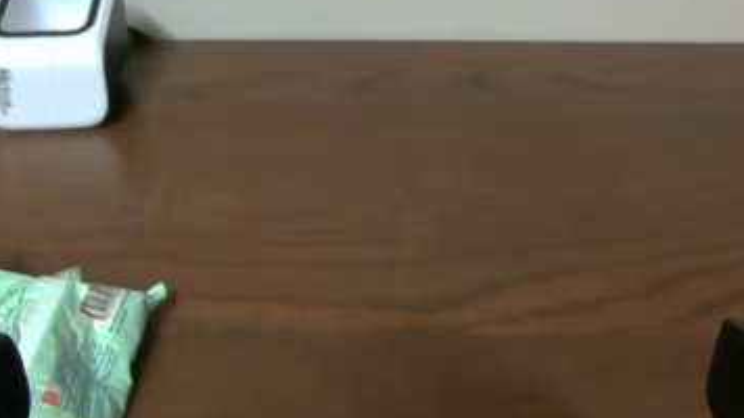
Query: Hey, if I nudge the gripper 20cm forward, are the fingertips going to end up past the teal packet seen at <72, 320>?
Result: Yep.
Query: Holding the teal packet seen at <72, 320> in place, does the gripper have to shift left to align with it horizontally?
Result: Yep.
